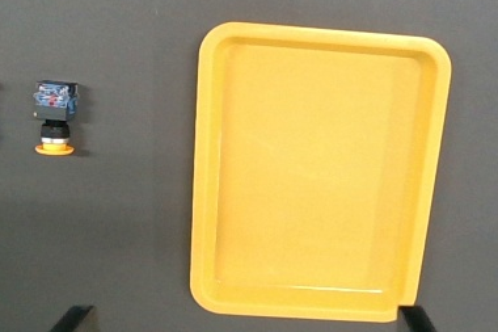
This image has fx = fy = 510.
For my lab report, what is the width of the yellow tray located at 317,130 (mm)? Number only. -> 261
